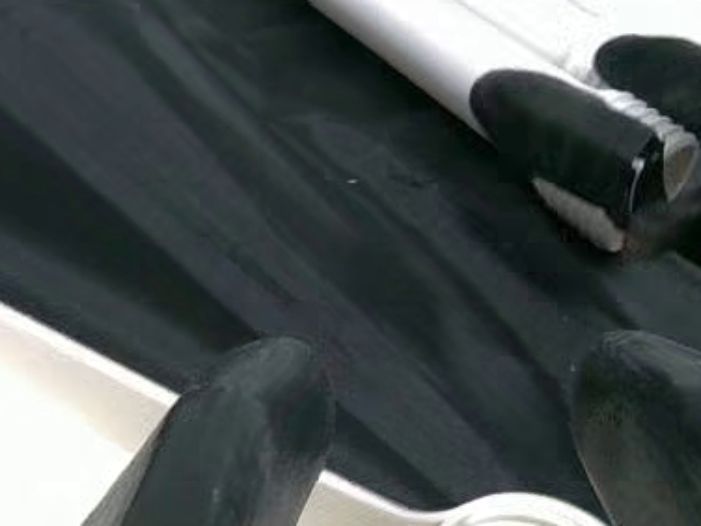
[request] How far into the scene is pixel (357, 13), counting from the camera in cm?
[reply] 30.7 centimetres
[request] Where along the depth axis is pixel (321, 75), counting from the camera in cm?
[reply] 31.2 centimetres
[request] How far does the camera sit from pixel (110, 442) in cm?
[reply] 19.0 centimetres
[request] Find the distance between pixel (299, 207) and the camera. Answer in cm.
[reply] 26.9 centimetres
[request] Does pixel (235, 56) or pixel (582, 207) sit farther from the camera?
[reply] pixel (235, 56)
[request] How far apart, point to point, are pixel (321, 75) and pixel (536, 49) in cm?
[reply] 8.7 centimetres
